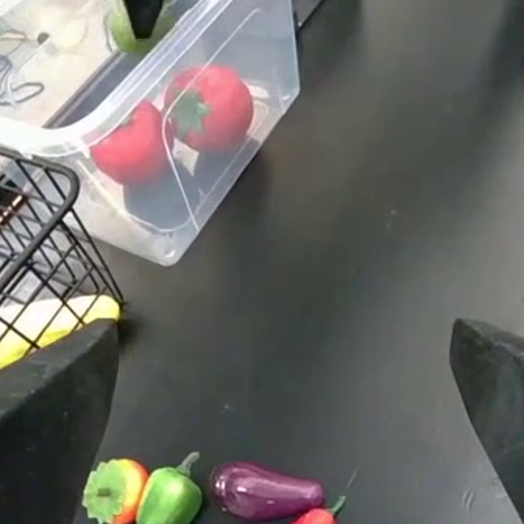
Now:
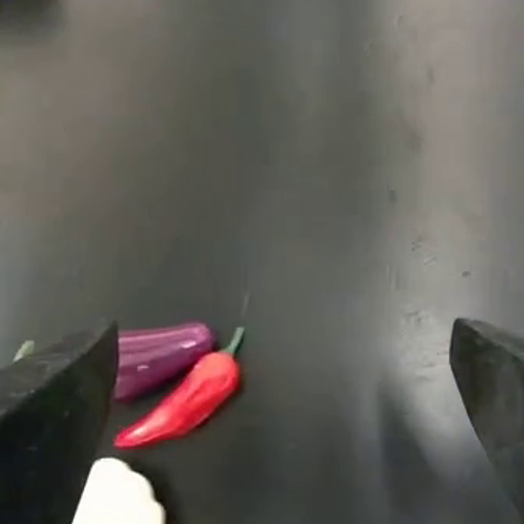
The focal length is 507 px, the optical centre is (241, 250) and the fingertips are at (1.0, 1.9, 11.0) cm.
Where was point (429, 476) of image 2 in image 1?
out of view
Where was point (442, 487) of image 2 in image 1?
out of view
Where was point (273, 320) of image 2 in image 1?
[370, 499]
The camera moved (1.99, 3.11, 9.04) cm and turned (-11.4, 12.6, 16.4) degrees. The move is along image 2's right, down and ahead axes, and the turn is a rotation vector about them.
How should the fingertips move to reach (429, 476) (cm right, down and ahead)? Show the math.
Match in image 1: out of view, so can't triangulate
Estimated depth ≈ 16.5 cm
Right of the camera = (x - centre x) · depth / focal length = (429 - 241) · 16.5 / 507 = 6.1 cm
Down from the camera = (y - centre y) · depth / focal length = (476 - 250) · 16.5 / 507 = 7.4 cm
From the fingertips = (right, down, depth) - fingertips = (6.1, 7.4, 16.5) - (1.0, 1.9, 11.0) = (5.1, 5.5, 5.5) cm
Between the fingers? no
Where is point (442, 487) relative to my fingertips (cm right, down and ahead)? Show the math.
Match in image 1: out of view, so can't triangulate
Estimated depth ≈ 16.4 cm
Right of the camera = (x - centre x) · depth / focal length = (442 - 241) · 16.4 / 507 = 6.5 cm
Down from the camera = (y - centre y) · depth / focal length = (487 - 250) · 16.4 / 507 = 7.7 cm
From the fingertips = (right, down, depth) - fingertips = (6.5, 7.7, 16.4) - (1.0, 1.9, 11.0) = (5.5, 5.8, 5.4) cm
Between the fingers? no
